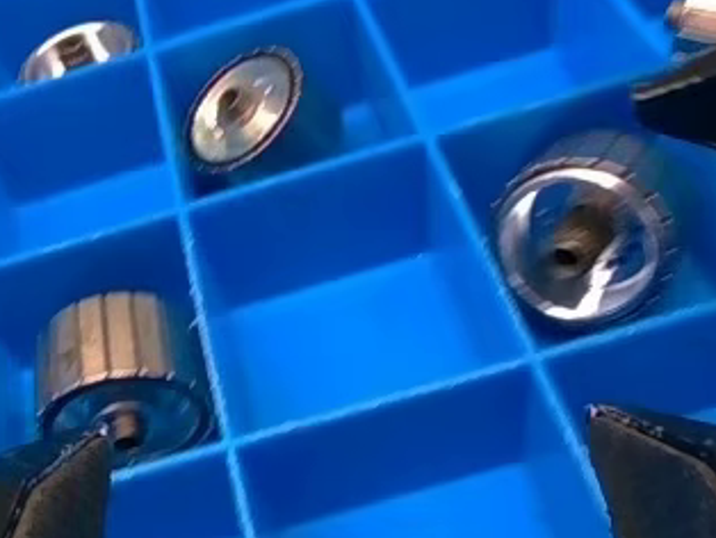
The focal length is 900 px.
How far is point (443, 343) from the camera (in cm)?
19.1
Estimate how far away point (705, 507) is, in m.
0.08
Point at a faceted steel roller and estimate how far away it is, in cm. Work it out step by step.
Pixel: (117, 368)
Opposite edges: (37, 390), (201, 366)
Size in pixels = √((201 − 37)² + (390 − 366)²) = 166 px
True size ≈ 3.1 cm
Depth = focal length × true size ÷ size in pixels = 900 × 3.1 ÷ 166 = 16.8 cm
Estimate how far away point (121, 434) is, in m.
0.17
